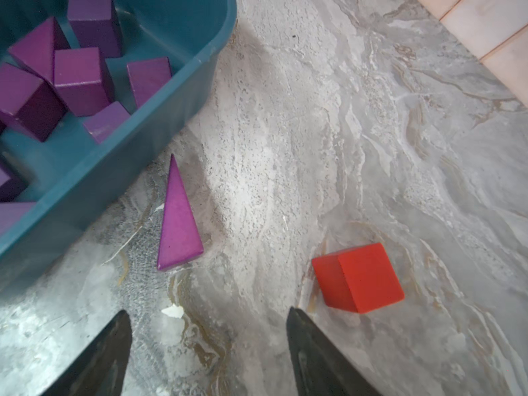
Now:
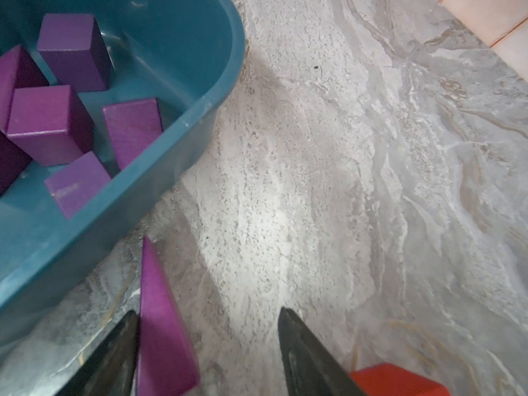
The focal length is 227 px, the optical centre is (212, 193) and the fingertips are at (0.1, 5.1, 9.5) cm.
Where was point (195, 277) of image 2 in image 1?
[203, 196]
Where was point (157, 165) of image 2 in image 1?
[170, 100]
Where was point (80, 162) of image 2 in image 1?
[109, 109]
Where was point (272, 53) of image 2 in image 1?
[257, 25]
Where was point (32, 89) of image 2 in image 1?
[69, 50]
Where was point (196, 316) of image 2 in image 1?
[206, 222]
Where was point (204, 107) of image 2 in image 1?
[210, 49]
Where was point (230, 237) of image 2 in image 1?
[228, 167]
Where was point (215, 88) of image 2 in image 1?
[216, 38]
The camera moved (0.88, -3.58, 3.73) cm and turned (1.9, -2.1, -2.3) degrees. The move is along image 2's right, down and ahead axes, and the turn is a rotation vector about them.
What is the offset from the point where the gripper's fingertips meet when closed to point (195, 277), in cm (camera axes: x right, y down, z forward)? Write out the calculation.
Same point in image 1: (203, 196)
Lens distortion: small
Corrected for the turn = (203, 196) rotated by (-1.9, 2.1, 2.3) degrees = (211, 203)
Shift in y = 203 - 277 = -74 px
Pixels from centre = 203 - 193 = 10 px
Depth = (focal length * move down - pixels from centre * move ahead) / shift = (227 * (-3.58) - 10 * 3.73) / (-74) = (-812.66 - 37.3) / (-74) = -849.96 / (-74) = 11.5 cm
Right of the camera ~ -0.8 cm
Down from the camera ~ 4.0 cm
Offset = (right, down, depth) - fingertips = (-0.8, 4.0, 11.5) - (0.1, 5.1, 9.5) = (-0.9, -1.1, 2.0) cm
Would closing now pinch that exact spot? no
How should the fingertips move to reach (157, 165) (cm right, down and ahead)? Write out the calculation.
Same point in image 1: (170, 100)
Lens distortion: small, but non-square pixels can throw off triangulation
Depth by eye ~ 7.6 cm
Right of the camera = (x - centre x) * depth / focal length = (157 - 212) * 7.6 / 227 = -1.8 cm
Down from the camera = (y - centre y) * depth / focal length = (165 - 193) * 7.6 / 227 = -0.9 cm
Offset = (right, down, depth) - fingertips = (-1.8, -0.9, 7.6) - (0.1, 5.1, 9.5) = (-1.9, -6.0, -1.9) cm
Would closing now pinch that exact spot? no
